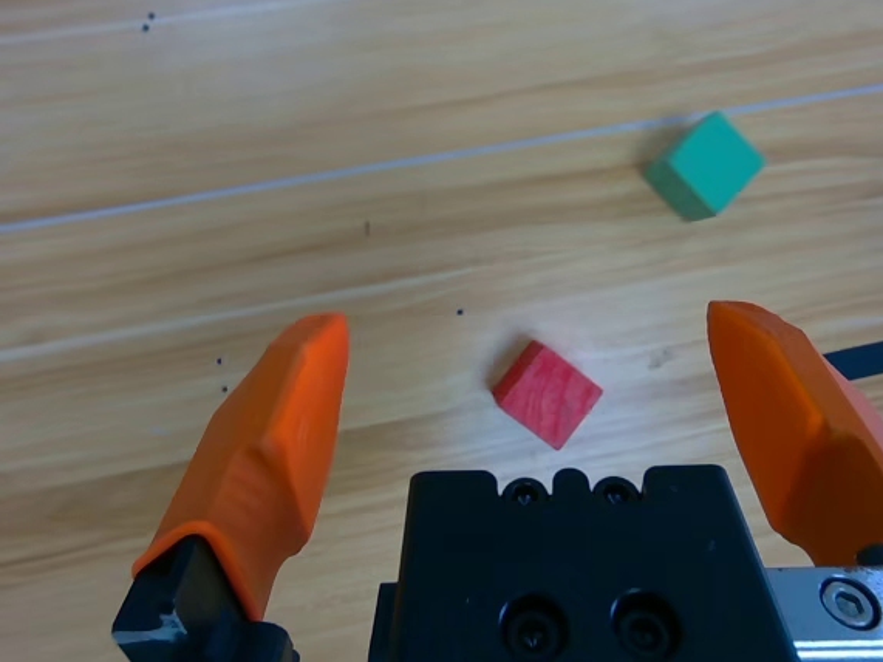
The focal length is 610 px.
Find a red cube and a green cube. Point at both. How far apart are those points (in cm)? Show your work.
Red cube: pixel (543, 392), depth ≈ 31.3 cm
Green cube: pixel (712, 166), depth ≈ 32.0 cm
Gap in the image plane ≈ 14.8 cm
Depth gap = 32.0 - 31.3 = 0.7 cm
Straight-line distance = √(gap in the image plane² + depth gap²) = √(14.8² + 0.7²) = 14.8 cm
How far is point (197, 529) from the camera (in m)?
0.08
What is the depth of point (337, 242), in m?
0.34
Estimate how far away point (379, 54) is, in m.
0.34
